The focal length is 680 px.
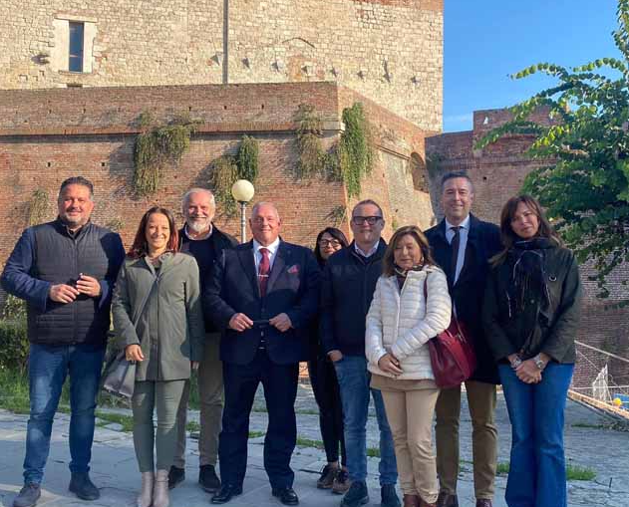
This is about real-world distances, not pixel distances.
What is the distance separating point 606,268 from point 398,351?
6917mm

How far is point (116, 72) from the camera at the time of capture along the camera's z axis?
948 inches

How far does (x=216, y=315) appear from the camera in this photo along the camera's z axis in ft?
14.7

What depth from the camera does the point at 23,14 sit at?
75.8 feet

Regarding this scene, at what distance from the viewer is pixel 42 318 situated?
4285 mm

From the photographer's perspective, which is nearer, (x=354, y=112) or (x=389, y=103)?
(x=354, y=112)

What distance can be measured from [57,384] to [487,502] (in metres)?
2.77

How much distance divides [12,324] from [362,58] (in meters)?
20.0

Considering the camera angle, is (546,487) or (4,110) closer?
(546,487)

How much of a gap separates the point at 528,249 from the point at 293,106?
13090mm

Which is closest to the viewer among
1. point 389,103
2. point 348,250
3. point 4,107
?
point 348,250

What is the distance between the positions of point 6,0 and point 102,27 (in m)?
3.26

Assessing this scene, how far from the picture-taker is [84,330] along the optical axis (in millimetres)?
4353

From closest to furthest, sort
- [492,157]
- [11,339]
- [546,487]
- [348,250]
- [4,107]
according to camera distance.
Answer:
[546,487] < [348,250] < [11,339] < [4,107] < [492,157]

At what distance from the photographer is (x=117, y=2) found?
23974mm

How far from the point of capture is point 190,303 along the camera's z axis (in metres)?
4.53

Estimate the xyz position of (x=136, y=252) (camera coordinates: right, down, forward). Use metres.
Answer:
(-1.19, -0.01, 4.52)

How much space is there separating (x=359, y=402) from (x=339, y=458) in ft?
3.92

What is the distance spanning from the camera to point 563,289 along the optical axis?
157 inches

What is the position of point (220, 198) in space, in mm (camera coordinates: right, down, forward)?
(-2239, -1309, 16218)

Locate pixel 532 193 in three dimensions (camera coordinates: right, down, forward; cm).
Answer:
(305, -84, 968)

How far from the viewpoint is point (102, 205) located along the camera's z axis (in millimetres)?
16593

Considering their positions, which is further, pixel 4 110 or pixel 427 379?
pixel 4 110
